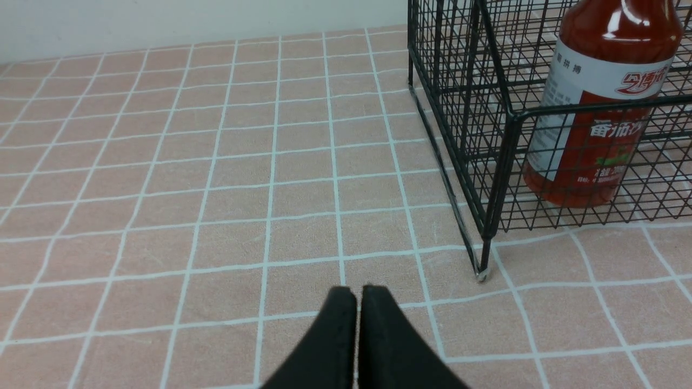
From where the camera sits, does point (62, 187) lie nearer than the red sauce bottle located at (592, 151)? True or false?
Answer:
false
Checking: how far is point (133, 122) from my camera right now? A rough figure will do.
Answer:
approx. 44 cm
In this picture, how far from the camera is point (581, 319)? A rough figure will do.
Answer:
approx. 27 cm
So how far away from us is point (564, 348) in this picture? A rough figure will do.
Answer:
approx. 26 cm
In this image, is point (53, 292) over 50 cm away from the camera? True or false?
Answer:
false
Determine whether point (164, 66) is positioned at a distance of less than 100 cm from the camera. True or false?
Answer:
true
